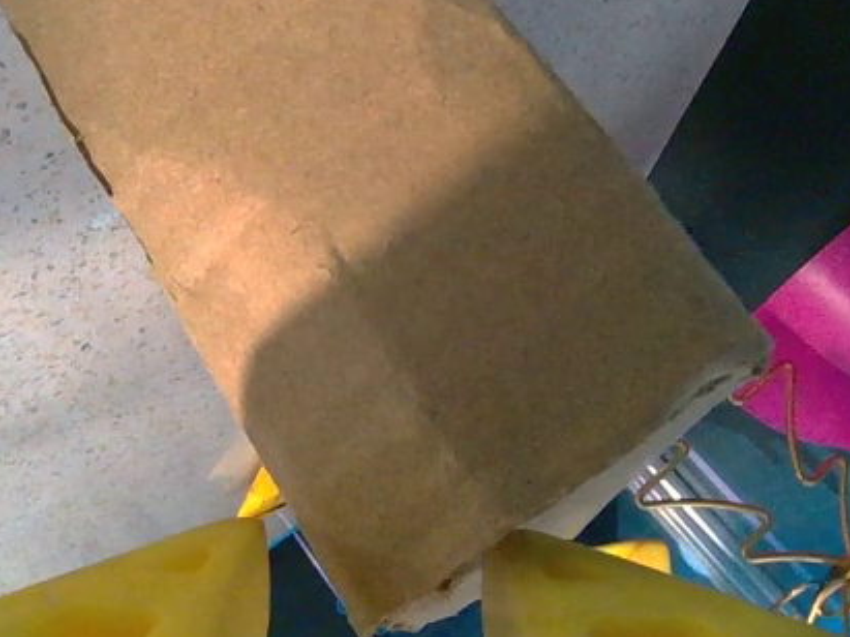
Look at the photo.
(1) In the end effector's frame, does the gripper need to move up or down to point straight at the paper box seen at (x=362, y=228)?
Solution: Up.
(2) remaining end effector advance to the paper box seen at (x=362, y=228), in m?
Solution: 0.023 m.
